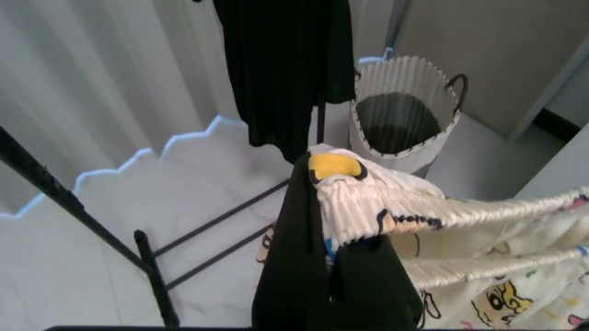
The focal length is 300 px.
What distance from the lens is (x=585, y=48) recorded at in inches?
42.25

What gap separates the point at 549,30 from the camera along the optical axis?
113.3 cm

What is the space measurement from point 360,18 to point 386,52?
1.170ft

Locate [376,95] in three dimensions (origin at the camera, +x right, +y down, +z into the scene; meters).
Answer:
(0.335, -0.284, 1.178)

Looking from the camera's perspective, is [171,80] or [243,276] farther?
[171,80]

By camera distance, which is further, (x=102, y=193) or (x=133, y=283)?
(x=102, y=193)

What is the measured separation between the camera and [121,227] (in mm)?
1167

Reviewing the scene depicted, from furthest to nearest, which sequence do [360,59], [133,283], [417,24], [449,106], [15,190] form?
[360,59] → [417,24] → [15,190] → [133,283] → [449,106]

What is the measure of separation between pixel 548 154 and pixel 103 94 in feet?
6.26

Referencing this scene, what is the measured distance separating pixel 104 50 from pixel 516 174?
1.70 m

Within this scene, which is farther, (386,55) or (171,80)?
(386,55)

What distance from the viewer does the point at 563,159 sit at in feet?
2.63

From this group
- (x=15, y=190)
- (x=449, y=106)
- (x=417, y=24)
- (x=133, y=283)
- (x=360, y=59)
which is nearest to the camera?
(x=449, y=106)

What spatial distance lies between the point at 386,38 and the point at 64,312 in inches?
77.89

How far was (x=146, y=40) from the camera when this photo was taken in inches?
42.58

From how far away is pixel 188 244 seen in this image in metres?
1.12

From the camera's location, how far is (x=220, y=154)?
54.40 inches

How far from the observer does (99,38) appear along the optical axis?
998mm

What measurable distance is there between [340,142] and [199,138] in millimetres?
678

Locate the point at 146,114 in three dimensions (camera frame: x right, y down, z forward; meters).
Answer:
(-0.614, -0.223, 1.260)

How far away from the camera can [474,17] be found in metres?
1.32

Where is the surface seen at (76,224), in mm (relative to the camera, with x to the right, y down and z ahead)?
(-853, 229, 1176)

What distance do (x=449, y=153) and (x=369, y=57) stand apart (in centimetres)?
80.1
